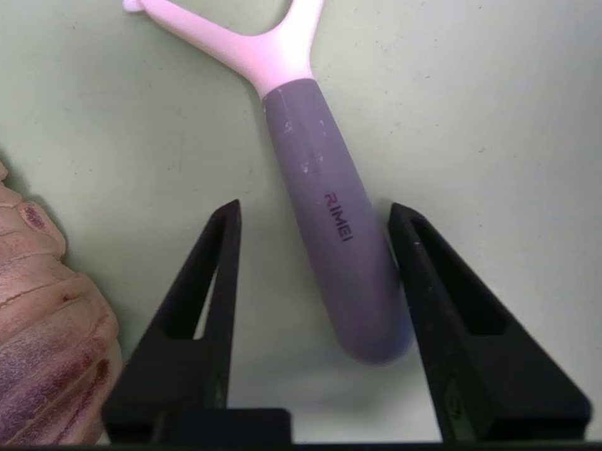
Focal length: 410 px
How far does the camera sit from point (139, 204), in m? Leave out the unit.
0.136

Let me check the distance from point (577, 426) to the peeler at (328, 213). (Unit: m) Leave out the unit.
0.071

How far is point (125, 32) away from point (333, 91), in m? Leave out the unit.
0.073

How far away does the peeler at (328, 213) sit from the point where this was shot, in m? Leave out the unit.
0.115

Between point (442, 309) and point (125, 32), which is further from where the shot was taken?
point (125, 32)

Okay, how far behind point (577, 426) does point (333, 91) sit, in m? Leave out the unit.
0.060

the depth at point (543, 284), in m? Leave out the unit.
0.129

